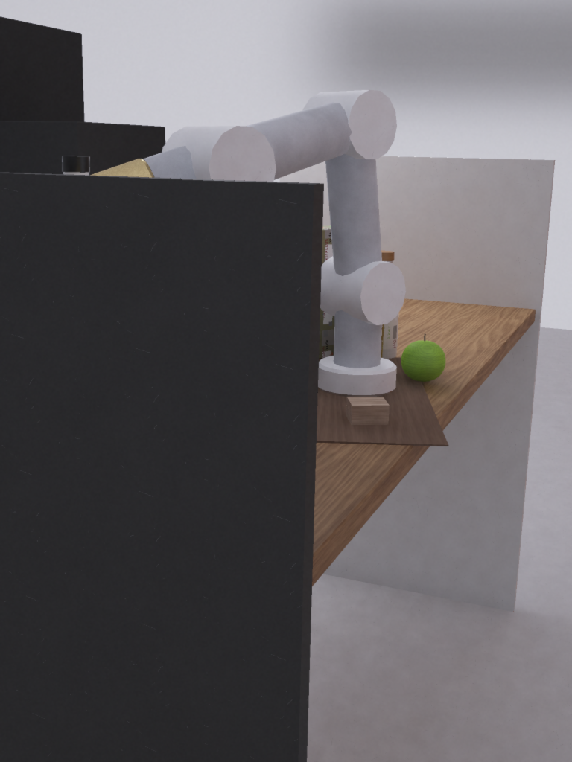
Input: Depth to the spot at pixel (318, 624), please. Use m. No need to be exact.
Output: 2.0 meters
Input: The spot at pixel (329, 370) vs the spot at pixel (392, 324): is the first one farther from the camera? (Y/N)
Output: N
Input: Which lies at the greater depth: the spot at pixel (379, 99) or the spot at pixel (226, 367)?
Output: the spot at pixel (379, 99)
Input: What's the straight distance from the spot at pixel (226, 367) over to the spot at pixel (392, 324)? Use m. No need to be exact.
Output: 0.8 meters
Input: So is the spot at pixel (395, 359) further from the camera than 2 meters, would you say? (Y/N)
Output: N
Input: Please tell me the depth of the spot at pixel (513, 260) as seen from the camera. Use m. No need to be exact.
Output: 1.9 meters
